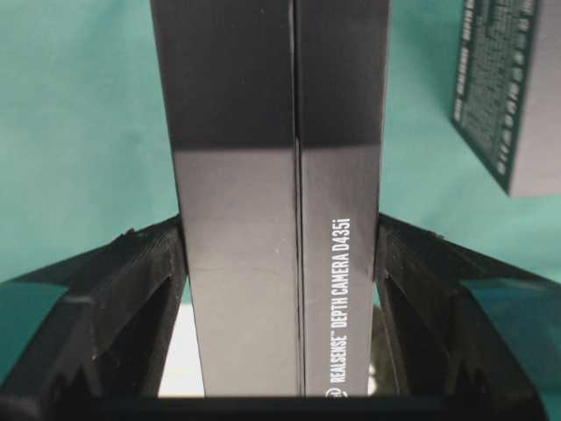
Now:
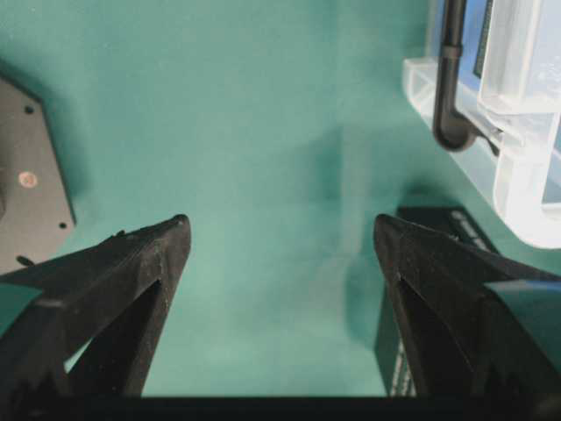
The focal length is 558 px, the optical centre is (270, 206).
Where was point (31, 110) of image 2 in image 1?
out of view
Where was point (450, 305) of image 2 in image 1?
on the gripper
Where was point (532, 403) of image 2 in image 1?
on the gripper
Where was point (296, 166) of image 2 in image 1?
out of view
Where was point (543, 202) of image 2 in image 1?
out of view
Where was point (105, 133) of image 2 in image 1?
out of view
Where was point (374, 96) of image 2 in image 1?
out of view
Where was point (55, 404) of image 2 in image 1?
on the gripper
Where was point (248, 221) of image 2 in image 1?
out of view
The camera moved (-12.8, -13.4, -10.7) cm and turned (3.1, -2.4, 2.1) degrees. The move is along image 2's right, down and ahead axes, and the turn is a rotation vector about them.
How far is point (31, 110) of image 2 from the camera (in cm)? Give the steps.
In image 1: out of view, so can't triangulate
Estimated depth ≈ 33.6 cm
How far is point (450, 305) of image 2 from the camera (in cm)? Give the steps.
In image 1: it moves with the camera, so can't triangulate
Estimated depth ≈ 10.9 cm
